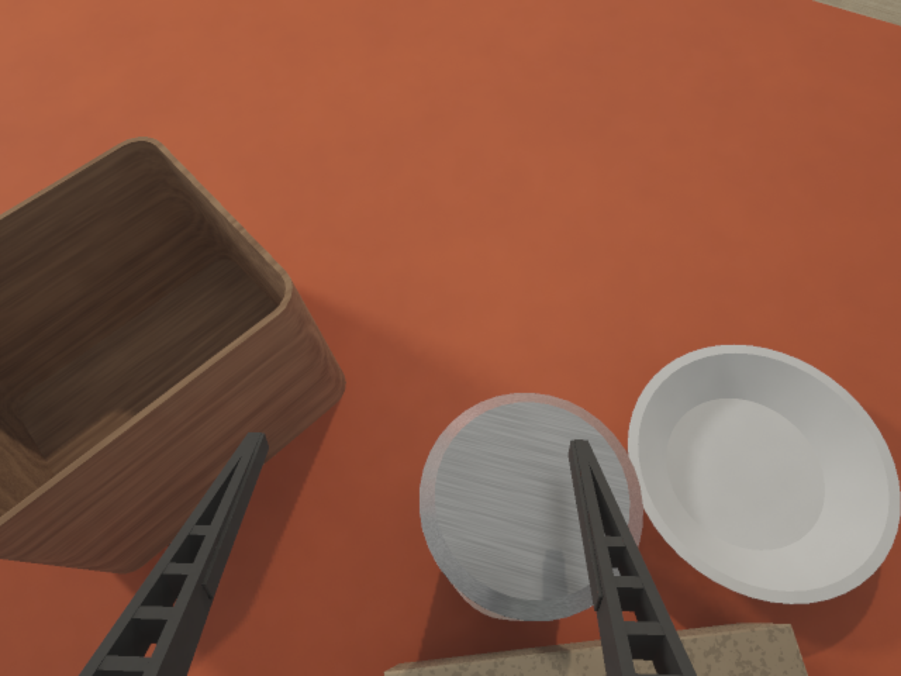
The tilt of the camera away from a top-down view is 27°.
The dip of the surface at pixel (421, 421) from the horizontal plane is 0°.
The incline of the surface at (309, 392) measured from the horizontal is 90°.
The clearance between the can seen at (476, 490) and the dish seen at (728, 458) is 3.3cm.
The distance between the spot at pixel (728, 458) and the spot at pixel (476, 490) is 18.1cm.
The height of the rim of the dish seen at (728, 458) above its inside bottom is 1.6cm.
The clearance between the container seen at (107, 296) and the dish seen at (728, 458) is 13.9cm.
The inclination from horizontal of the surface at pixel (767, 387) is 44°.
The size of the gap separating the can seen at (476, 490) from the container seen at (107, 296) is 8.3cm.
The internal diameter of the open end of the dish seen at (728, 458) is 10.4cm.
